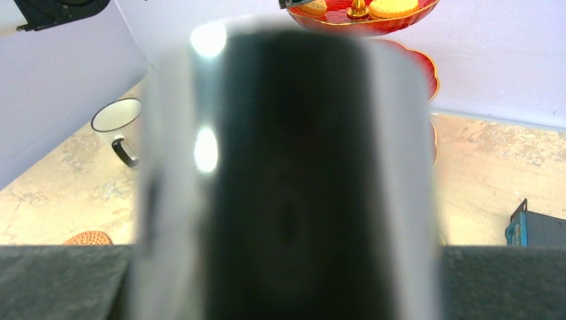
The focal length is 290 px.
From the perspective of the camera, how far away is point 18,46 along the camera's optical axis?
1.805 ft

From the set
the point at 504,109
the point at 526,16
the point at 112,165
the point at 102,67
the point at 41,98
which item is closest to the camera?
the point at 526,16

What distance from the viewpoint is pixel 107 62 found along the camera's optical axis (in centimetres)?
70.7

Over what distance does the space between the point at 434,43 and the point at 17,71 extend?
77.0cm

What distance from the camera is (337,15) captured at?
29.7 cm

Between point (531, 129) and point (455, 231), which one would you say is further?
point (531, 129)

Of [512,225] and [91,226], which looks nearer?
[512,225]

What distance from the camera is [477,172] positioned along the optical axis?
417 millimetres

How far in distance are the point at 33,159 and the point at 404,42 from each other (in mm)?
768

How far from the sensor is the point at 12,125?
22.31 inches

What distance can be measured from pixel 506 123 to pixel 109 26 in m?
0.867

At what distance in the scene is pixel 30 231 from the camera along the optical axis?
458 mm

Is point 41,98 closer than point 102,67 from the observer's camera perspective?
Yes

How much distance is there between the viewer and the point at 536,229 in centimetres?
30.6

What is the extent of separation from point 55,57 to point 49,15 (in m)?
0.542

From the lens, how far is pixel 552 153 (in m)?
0.421

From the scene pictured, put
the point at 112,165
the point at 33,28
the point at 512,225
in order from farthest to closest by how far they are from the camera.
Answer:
the point at 112,165 > the point at 512,225 > the point at 33,28

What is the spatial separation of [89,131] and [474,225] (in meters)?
0.732

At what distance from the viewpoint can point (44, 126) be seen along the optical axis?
0.615 metres

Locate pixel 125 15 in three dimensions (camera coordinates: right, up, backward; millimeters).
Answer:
(-406, 375, -716)

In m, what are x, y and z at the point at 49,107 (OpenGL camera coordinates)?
(-0.514, 0.125, -0.617)

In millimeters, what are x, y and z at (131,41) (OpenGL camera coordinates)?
(-412, 324, -754)

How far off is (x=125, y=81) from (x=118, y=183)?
38.8 cm
